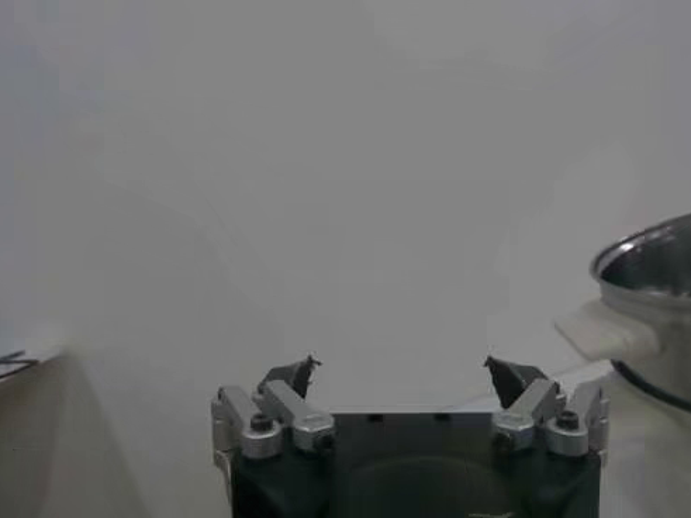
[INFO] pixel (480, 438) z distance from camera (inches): 6.1
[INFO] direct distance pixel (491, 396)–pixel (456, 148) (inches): 14.3
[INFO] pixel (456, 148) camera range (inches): 24.9
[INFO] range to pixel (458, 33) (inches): 23.8
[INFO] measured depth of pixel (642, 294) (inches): 11.3
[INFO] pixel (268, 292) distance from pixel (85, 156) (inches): 12.2
